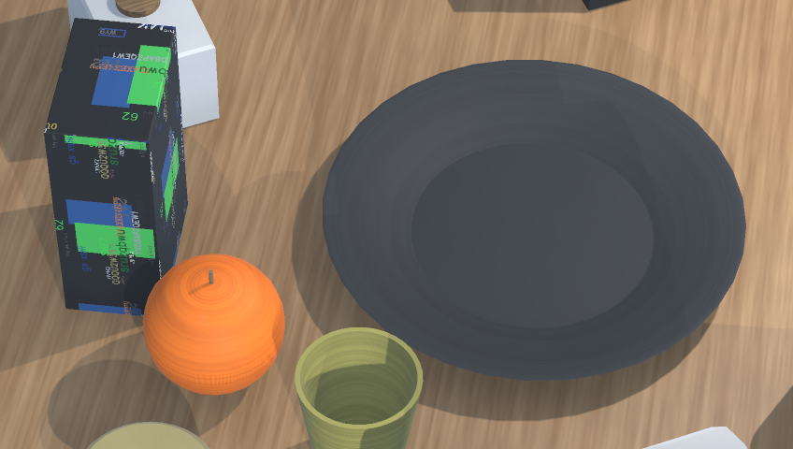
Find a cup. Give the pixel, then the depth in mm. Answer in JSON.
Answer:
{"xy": [358, 389], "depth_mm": 1591}

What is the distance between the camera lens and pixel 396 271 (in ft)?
5.51

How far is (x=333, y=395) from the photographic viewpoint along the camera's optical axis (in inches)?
62.52

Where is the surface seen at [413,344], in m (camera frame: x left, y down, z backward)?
(-0.010, 0.072, -1.625)

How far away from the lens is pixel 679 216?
171.2cm

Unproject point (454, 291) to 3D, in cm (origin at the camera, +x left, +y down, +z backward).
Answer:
(-3.6, 4.1, -167.7)

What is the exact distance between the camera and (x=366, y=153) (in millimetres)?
1730

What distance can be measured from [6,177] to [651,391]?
0.43 m

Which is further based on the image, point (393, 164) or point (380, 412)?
point (393, 164)

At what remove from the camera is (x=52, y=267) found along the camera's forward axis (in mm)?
1691

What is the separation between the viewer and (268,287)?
1601mm

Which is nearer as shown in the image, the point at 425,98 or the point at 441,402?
the point at 441,402

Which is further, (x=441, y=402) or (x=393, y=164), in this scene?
(x=393, y=164)

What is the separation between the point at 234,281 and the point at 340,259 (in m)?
0.10

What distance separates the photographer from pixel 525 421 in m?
1.62

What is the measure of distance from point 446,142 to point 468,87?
0.140ft

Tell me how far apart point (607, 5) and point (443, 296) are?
0.921ft

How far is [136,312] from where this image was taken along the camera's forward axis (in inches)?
65.51
